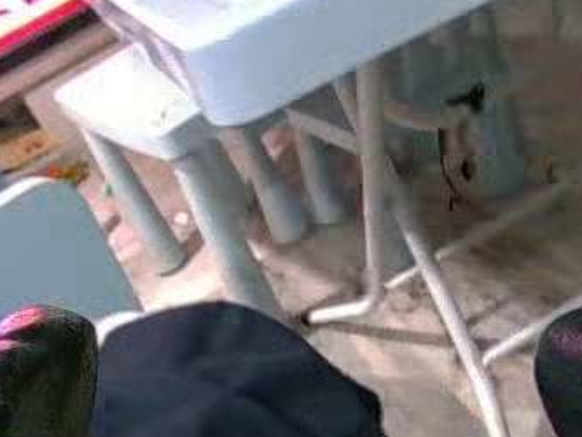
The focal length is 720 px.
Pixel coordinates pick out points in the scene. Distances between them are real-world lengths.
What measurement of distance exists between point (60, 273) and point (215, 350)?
25.5 cm

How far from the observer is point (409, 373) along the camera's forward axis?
1119 millimetres

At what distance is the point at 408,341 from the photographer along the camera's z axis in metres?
1.175

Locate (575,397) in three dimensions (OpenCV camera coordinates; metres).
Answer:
(0.037, 0.023, 0.091)

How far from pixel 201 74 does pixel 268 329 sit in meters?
0.148

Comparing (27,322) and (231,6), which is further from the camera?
(231,6)

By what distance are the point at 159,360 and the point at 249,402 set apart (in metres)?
0.069

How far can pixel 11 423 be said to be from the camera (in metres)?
0.068

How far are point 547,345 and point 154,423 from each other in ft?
0.874

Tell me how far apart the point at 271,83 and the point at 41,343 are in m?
0.284

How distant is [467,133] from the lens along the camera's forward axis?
0.959m

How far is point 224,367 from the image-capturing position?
36.7cm

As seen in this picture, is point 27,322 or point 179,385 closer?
point 27,322

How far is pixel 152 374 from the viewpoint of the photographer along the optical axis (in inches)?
14.56

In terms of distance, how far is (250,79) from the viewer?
352 millimetres

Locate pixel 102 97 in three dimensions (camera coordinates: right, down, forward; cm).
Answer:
(-33.5, -21.2, 127.9)

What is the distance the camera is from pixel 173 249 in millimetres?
1551

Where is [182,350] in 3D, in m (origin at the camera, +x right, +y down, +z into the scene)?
(-0.060, 0.074, 0.388)

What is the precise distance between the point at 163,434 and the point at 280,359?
0.084 meters

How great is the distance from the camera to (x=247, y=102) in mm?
357
